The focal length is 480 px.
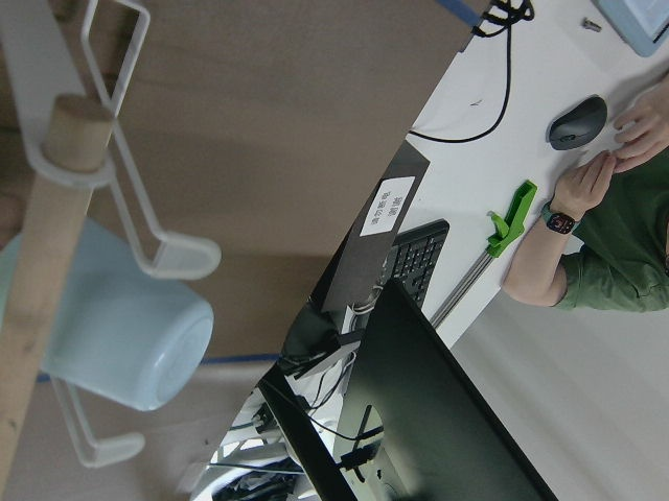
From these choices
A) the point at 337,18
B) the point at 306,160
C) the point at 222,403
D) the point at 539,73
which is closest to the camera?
the point at 337,18

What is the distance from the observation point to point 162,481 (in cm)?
64.7

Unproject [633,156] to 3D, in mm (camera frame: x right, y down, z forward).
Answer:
(495, -155, 801)

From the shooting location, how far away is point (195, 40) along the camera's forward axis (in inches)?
11.32

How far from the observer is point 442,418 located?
483 millimetres

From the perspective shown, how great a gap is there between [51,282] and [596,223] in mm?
1144

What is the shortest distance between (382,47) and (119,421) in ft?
1.460

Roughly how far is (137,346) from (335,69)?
0.242 meters

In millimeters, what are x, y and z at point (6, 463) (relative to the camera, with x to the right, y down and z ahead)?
(-124, 82, 182)

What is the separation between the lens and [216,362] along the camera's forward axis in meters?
0.525

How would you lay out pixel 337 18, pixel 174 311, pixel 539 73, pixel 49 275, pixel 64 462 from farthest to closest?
pixel 539 73 > pixel 64 462 > pixel 337 18 > pixel 174 311 > pixel 49 275

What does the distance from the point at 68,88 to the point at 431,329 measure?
1.335 feet

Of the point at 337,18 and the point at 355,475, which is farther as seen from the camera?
the point at 355,475

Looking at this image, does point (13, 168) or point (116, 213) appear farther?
point (116, 213)

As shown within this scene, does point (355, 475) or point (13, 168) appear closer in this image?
point (13, 168)

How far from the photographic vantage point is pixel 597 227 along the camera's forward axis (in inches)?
42.10

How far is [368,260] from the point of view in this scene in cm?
61.3

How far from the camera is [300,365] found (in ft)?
2.522

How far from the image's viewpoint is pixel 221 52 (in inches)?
11.84

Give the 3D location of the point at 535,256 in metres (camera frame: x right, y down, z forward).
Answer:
(0.403, 0.015, 0.975)

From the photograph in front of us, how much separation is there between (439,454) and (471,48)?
1.475ft

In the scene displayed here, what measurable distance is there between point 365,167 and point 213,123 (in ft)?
0.510

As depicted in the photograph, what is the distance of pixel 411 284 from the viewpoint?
2.717ft
